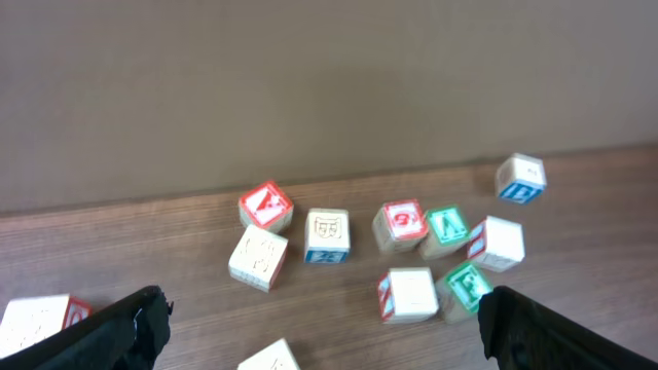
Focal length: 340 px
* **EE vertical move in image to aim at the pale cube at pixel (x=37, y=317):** down
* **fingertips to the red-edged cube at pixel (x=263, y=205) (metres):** 0.16
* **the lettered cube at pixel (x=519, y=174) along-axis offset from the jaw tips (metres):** 0.20
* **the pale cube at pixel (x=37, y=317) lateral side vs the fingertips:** left
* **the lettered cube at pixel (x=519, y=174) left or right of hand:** right
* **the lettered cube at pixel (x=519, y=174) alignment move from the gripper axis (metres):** 0.17 to the right and 0.05 down
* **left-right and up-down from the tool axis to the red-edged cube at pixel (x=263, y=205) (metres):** 0.05 to the left and 0.05 down
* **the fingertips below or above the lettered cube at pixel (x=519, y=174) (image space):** below
